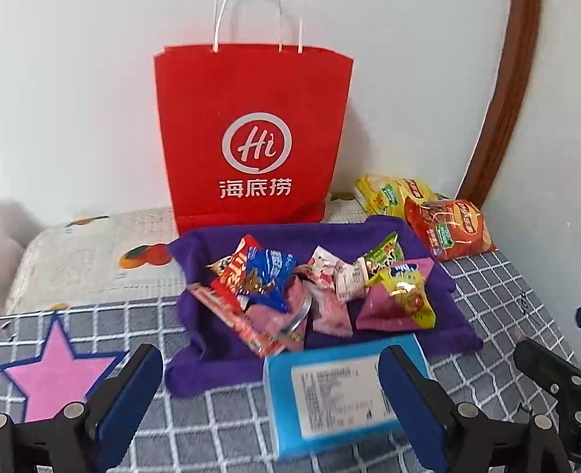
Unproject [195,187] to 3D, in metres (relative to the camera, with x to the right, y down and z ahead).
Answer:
(-0.121, -0.065, 0.371)

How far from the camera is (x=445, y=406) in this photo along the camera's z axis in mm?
69

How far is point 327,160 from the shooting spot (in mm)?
396

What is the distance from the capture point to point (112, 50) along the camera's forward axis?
0.999 ft

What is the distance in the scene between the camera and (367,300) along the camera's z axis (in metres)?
0.350

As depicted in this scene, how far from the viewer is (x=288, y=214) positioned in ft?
1.439

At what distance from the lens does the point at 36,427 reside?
46 mm

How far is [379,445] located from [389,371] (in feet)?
0.694

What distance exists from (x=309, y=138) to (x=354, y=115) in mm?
186

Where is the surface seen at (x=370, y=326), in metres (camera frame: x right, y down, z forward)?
(0.097, 0.106, 0.338)

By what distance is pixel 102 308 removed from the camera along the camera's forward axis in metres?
0.310

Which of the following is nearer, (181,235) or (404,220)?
(181,235)

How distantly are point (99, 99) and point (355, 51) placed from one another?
1.323ft

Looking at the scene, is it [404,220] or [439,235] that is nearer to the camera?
[439,235]

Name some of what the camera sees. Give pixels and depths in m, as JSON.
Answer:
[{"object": "grey checked bedcover", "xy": [227, 464], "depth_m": 0.208}, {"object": "purple cloth", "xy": [208, 367], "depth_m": 0.250}, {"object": "fruit-print pillow", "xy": [91, 255], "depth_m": 0.384}, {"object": "red paper bag", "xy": [252, 133], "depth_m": 0.339}, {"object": "light blue box", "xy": [339, 396], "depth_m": 0.223}]

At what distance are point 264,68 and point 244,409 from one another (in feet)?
1.165

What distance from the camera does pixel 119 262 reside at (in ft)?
1.261
